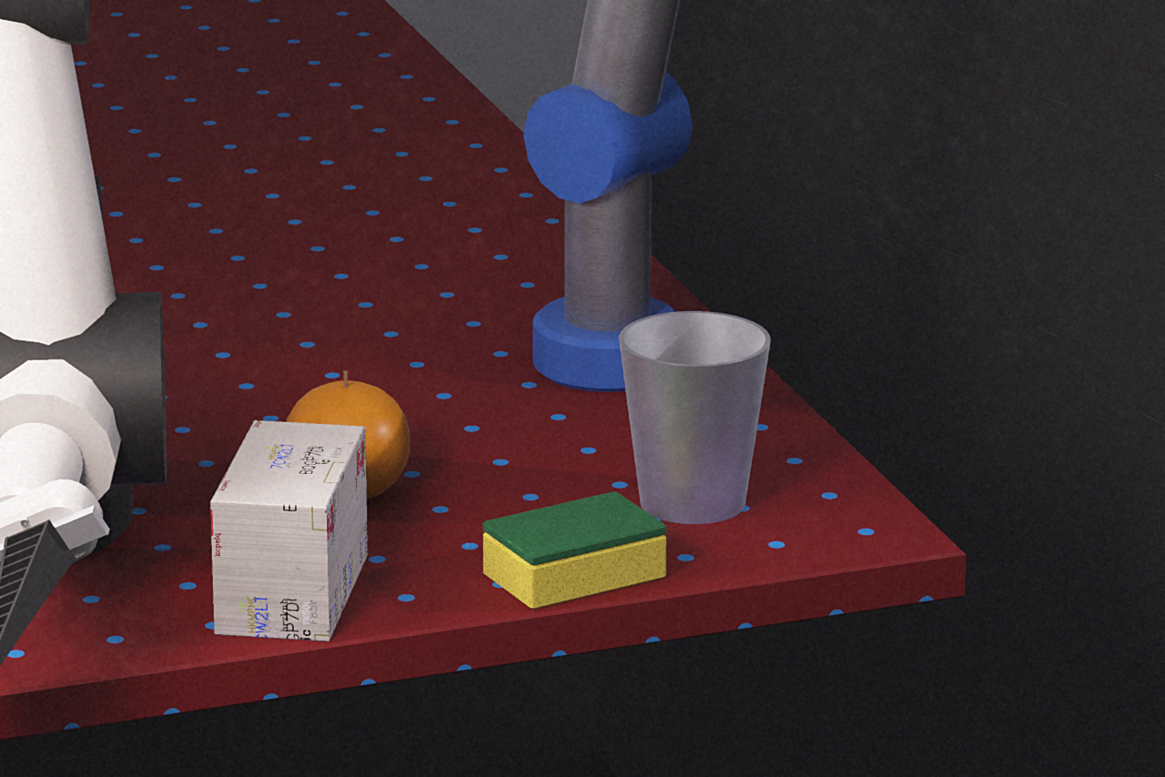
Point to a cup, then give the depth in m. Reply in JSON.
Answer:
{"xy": [693, 410], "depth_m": 2.683}

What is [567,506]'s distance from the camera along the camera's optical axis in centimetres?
266.0

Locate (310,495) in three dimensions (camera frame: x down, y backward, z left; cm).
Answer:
(5.9, -255.2, 15.1)

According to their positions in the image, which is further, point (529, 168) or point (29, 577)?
point (529, 168)

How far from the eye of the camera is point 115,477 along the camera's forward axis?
254.7cm

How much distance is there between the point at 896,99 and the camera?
3558 millimetres

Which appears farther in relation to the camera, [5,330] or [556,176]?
[556,176]

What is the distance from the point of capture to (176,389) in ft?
9.57

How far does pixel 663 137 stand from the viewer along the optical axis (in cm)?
288.0

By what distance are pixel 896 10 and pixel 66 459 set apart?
1223mm

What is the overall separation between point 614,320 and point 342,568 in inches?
15.00

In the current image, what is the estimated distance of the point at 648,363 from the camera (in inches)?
105.47

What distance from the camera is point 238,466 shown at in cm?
259.1

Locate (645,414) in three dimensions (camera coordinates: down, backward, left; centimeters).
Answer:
(1.5, -269.9, -3.7)

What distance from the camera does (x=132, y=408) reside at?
8.262 ft

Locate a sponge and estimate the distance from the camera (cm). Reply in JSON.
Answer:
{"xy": [574, 549], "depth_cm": 260.7}

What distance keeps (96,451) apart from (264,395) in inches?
16.16

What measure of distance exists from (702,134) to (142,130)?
736 mm

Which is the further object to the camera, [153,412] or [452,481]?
[452,481]
